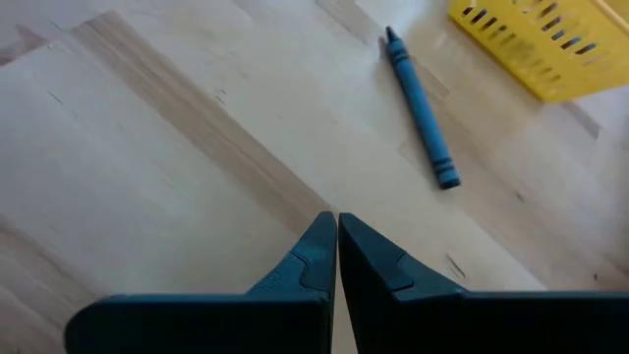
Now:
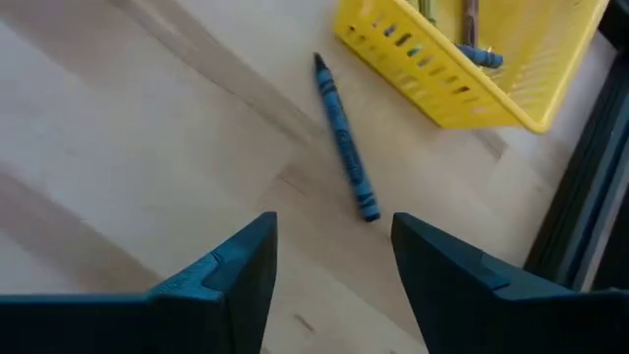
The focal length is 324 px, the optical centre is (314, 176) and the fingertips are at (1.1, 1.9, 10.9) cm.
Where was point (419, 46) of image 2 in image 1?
[560, 15]
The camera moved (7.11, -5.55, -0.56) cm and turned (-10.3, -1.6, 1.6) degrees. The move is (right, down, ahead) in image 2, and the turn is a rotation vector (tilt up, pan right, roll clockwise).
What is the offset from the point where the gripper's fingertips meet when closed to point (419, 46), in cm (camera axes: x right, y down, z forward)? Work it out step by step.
In image 1: (560, 15)
Lens distortion: small
Without the rotation = (560, 15) rotated by (10.3, 1.6, -1.6) degrees = (600, -79)
Disparity in x = 600 - 419 = 181 px
Pixels from centre = 600 - 314 = 286 px
Depth = (focal length * move right - pixels from centre * move ahead) / disparity = (324 * 7.11 - 286 * (-0.56)) / 181 = (2303.64 - (-160.16)) / 181 = 2463.8 / 181 = 13.6 cm
Right of the camera = (x - centre x) * depth / focal length = (419 - 314) * 13.6 / 324 = 4.4 cm
Down from the camera = (y - centre y) * depth / focal length = (46 - 176) * 13.6 / 324 = -5.5 cm
From the fingertips = (right, down, depth) - fingertips = (4.4, -5.5, 13.6) - (1.1, 1.9, 10.9) = (3.3, -7.4, 2.7) cm
Between the fingers? no
